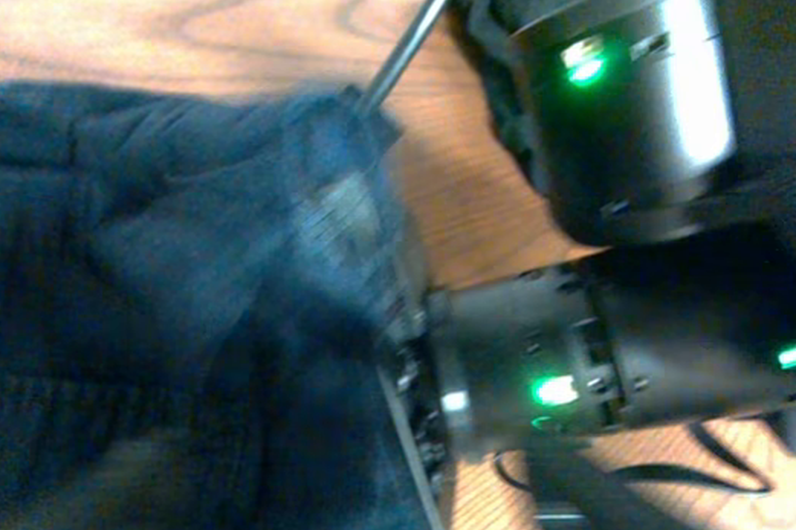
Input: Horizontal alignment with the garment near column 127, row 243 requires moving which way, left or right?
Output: left
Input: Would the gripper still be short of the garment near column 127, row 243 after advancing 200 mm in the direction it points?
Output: no
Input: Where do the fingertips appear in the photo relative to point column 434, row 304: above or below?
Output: below
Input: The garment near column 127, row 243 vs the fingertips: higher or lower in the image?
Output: higher
